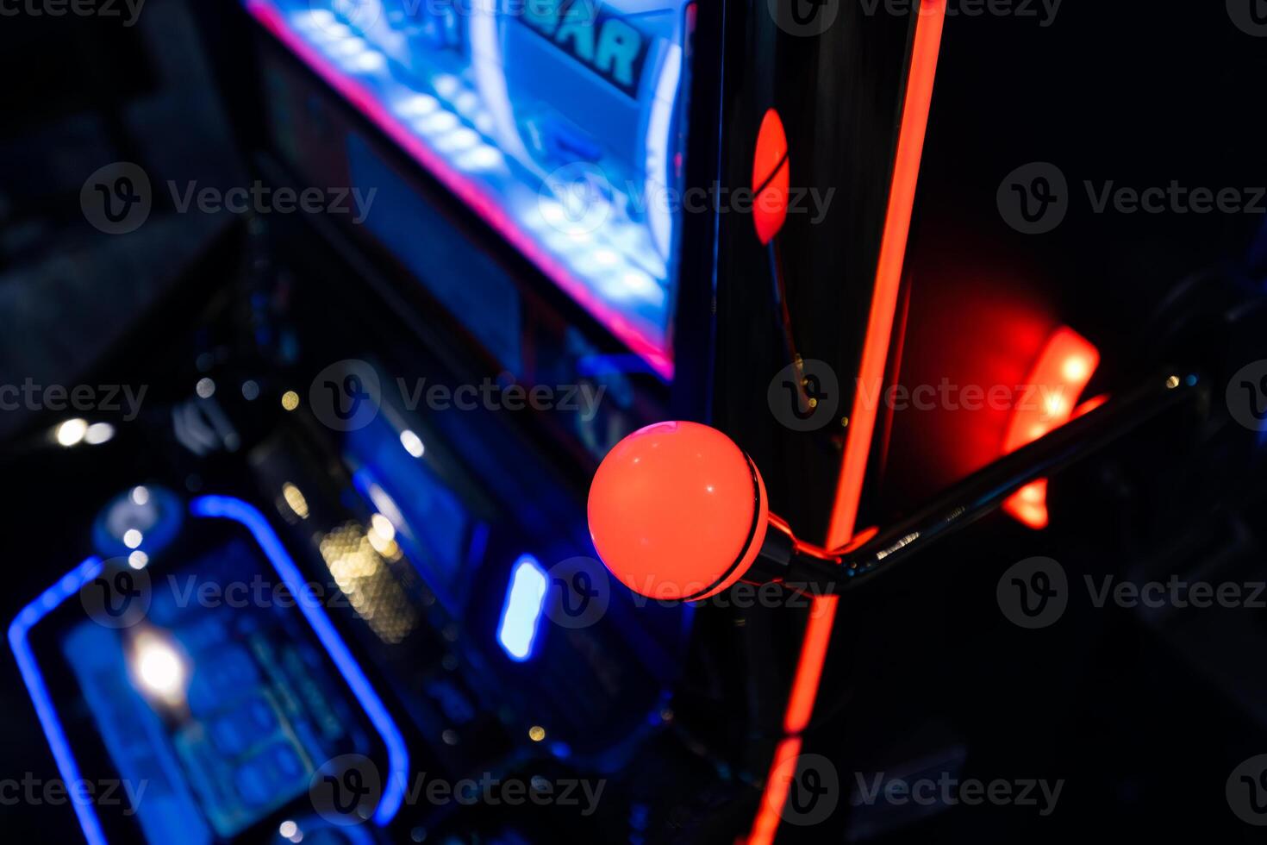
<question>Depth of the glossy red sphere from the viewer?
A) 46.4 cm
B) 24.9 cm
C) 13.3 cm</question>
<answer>A</answer>
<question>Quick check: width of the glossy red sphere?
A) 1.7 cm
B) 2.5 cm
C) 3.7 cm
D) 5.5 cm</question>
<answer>D</answer>
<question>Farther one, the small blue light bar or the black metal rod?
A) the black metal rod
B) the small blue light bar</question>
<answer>B</answer>
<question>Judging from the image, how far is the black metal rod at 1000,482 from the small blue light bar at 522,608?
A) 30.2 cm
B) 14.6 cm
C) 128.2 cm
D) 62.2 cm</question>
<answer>A</answer>
